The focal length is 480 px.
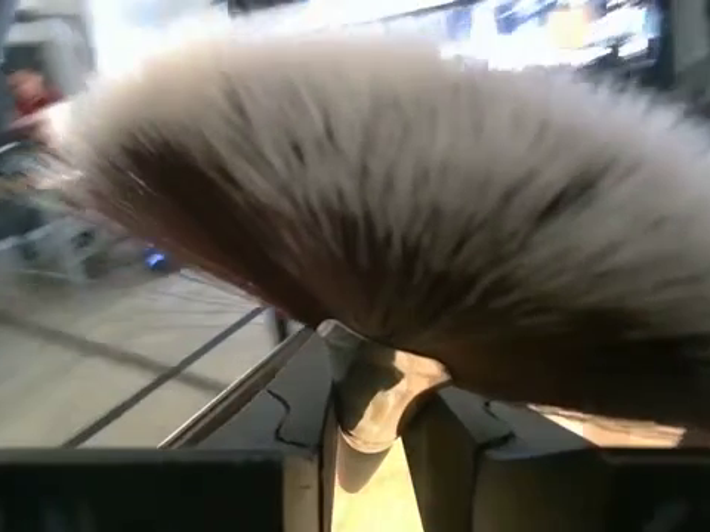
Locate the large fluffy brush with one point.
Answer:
(411, 251)

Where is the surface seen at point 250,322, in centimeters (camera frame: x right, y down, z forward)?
(-56.0, 30.5, 253.9)

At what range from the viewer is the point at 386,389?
0.081 m

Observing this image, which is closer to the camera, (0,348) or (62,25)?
(0,348)

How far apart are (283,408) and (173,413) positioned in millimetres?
2032

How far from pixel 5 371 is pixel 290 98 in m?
2.960

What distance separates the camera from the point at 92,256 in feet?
12.843

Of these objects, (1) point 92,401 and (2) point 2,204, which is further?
(2) point 2,204

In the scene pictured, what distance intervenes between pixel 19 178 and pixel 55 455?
4.272 m

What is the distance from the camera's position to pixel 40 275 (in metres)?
3.722

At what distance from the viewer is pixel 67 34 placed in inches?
134.12

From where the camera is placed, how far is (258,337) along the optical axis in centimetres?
238.9

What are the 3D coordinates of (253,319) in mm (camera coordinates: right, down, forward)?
(-551, 292, 2571)

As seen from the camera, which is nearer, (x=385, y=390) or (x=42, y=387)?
(x=385, y=390)

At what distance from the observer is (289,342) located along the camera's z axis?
61.8 centimetres

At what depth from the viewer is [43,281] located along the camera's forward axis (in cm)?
356.5

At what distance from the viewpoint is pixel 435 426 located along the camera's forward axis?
0.076 m

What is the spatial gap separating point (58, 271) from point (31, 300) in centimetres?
51.3
